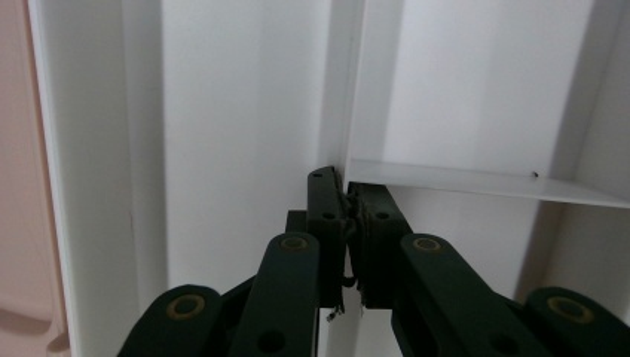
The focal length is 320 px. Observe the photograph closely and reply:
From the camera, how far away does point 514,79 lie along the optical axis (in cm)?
15.6

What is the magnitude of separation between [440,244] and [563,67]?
0.456 feet

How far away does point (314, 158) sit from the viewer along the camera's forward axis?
168mm

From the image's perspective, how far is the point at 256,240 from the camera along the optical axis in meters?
0.180

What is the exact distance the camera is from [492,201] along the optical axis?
16.8cm

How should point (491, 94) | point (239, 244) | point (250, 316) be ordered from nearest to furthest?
point (250, 316) < point (491, 94) < point (239, 244)

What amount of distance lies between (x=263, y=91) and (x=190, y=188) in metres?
0.066

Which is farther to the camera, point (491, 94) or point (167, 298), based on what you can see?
point (491, 94)

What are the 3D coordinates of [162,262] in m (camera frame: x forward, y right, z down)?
(0.185, -0.088, 0.048)

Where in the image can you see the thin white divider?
(342, 89)

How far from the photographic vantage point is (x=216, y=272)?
0.185m

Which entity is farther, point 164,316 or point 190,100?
point 190,100

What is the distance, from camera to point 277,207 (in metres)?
0.175

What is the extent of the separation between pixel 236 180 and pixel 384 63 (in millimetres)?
96

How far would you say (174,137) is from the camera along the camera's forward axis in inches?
6.67

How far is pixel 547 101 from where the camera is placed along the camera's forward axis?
0.157 m

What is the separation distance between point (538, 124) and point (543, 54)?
33mm

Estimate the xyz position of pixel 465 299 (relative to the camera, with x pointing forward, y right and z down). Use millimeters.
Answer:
(57, 27, 21)
